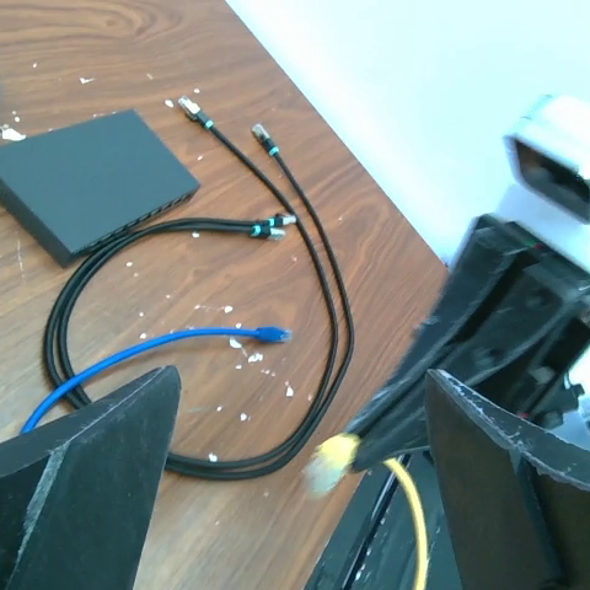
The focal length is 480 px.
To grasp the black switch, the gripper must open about 0.106 meters.
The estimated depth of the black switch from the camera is 0.398 meters.
